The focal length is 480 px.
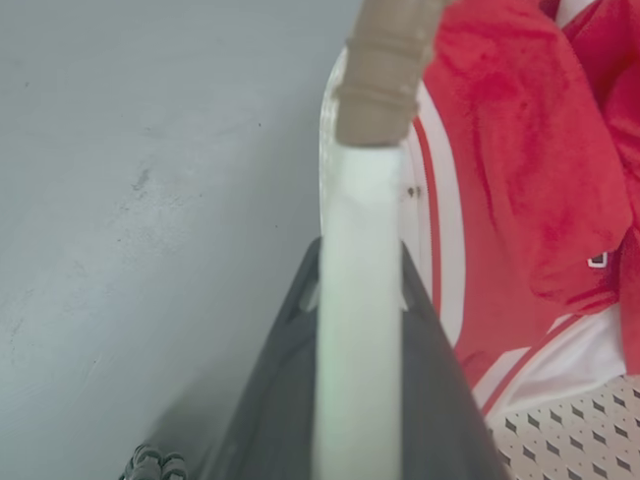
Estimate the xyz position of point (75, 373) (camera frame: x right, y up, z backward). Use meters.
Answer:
(-0.206, -0.112, -0.431)

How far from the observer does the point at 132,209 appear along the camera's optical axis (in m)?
0.42

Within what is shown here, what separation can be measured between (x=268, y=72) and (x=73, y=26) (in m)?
0.16

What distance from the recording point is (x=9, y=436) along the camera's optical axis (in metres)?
0.43

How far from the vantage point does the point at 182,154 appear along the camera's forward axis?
0.42 m

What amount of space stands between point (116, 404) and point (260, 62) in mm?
320

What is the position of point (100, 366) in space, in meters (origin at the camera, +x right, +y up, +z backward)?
(-0.186, -0.107, -0.433)

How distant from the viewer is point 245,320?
435mm

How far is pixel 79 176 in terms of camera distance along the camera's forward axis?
0.41 metres

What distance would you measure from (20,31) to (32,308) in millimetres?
226

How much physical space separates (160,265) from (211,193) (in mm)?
75

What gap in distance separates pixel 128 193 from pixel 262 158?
0.375ft

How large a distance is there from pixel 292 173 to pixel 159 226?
0.12 meters

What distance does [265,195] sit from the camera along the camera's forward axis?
1.397ft

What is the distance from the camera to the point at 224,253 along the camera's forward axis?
0.43m

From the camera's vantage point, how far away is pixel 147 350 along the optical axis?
1.425 feet

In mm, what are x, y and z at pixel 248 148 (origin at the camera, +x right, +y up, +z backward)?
(-61, 80, -420)

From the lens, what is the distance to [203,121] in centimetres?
41.5
